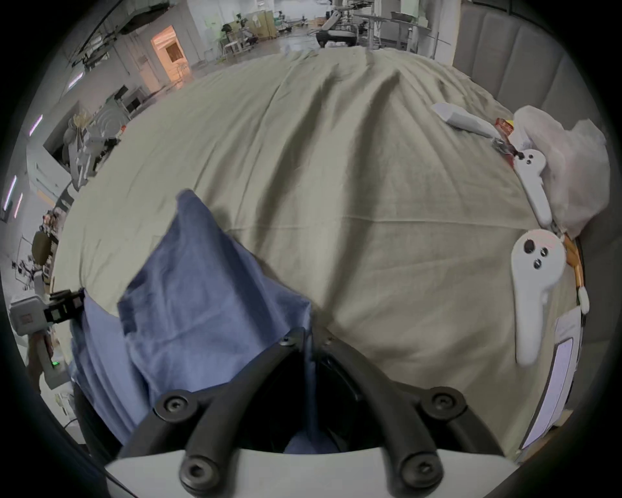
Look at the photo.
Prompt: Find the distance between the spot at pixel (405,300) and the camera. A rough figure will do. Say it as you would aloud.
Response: Eleven centimetres

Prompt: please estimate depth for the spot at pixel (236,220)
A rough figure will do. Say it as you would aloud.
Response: Fifteen centimetres

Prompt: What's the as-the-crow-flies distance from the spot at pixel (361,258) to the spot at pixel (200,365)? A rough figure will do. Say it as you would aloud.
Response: Sixteen centimetres

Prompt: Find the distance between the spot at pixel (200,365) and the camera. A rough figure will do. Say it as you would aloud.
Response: Twelve centimetres

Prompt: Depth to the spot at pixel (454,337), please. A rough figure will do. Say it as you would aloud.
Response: Ten centimetres

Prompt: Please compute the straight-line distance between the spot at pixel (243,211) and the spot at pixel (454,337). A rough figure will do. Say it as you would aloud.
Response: Twenty centimetres

